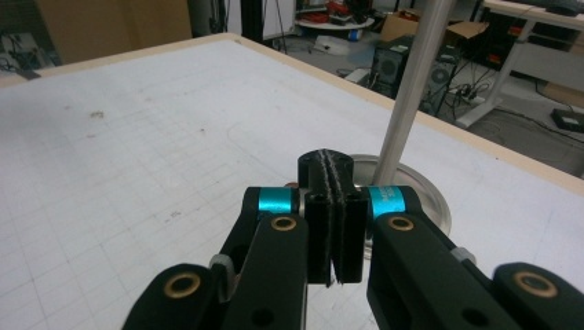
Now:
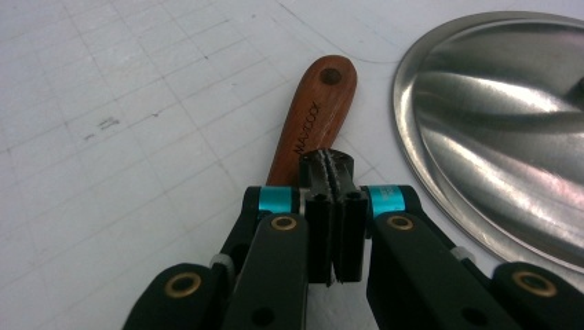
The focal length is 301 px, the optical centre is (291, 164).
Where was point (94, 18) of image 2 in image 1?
[156, 165]
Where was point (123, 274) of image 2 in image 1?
hidden
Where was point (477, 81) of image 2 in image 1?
hidden
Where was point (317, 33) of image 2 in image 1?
[269, 168]
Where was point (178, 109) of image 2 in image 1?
[208, 205]
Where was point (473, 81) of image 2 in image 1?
hidden
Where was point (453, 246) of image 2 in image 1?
on the gripper
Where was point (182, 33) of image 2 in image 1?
[203, 171]
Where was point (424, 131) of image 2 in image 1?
hidden
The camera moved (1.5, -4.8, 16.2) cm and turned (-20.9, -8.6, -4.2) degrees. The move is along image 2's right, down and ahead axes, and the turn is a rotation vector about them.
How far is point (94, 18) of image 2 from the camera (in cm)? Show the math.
Match in image 1: (156, 165)
Lens distortion: small
Without the rotation = (156, 165) rotated by (20.9, 8.6, 4.2) degrees = (204, 45)
Parallax in x = 204 - 94 = 110 px
Pixels from centre = 204 - 291 = -87 px
Depth = (focal length · move right - pixels from centre · move ahead) / parallax = (301 · 1.5 - (-87) · 16.2) / 110 = (451.5 - (-1409.4)) / 110 = 1860.9 / 110 = 16.9 cm
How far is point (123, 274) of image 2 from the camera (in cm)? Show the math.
Match in image 1: hidden, so can't triangulate
Estimated depth ≈ 10.1 cm
